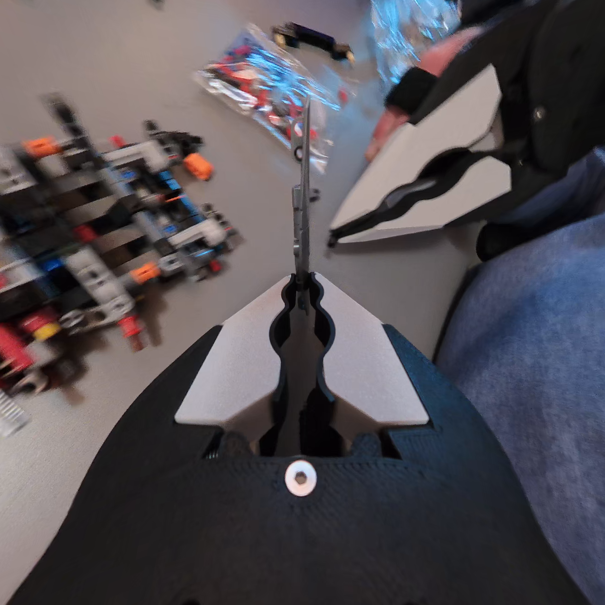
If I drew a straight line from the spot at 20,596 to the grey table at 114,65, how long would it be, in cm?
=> The estimated distance from the grey table at 114,65 to the spot at 20,596 is 23.3 centimeters.
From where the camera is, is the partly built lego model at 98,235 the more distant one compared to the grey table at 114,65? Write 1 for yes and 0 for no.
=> 0
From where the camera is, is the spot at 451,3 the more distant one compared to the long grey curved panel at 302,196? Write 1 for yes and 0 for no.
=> 1
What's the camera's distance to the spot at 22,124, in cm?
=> The spot at 22,124 lies at roughly 12.7 centimeters from the camera.
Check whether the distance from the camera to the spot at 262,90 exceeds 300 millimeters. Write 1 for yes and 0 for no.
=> 0
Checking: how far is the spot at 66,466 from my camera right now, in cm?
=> The spot at 66,466 sits 10.7 centimeters from the camera.
